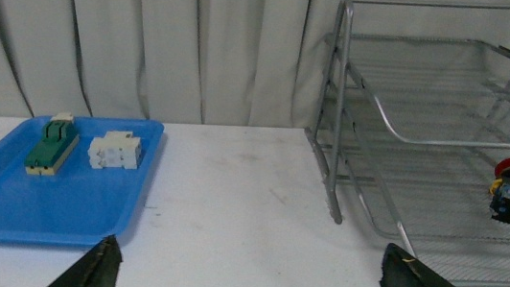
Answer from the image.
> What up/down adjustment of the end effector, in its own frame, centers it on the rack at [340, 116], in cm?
Down by 13.5 cm
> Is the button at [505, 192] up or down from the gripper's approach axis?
Down
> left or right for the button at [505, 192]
Right
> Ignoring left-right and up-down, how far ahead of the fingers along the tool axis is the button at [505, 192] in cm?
22.2 cm
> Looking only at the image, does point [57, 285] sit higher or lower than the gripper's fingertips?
Lower
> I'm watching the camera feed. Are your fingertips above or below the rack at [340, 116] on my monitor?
Below
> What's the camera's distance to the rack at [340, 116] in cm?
50.8 cm
